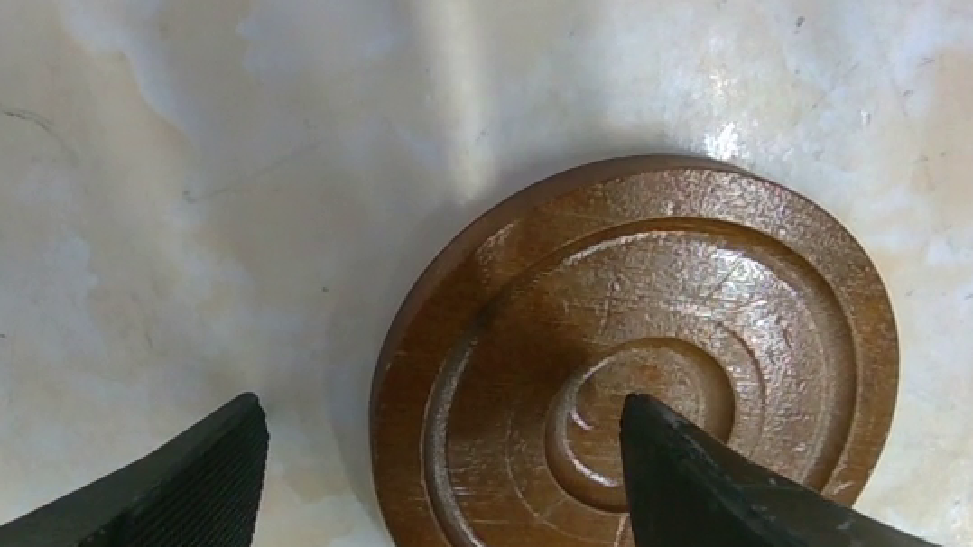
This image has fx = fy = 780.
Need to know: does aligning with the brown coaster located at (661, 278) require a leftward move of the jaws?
No
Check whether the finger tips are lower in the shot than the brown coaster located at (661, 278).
Yes
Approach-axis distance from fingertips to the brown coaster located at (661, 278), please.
17 millimeters
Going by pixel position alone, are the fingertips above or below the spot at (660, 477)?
Above
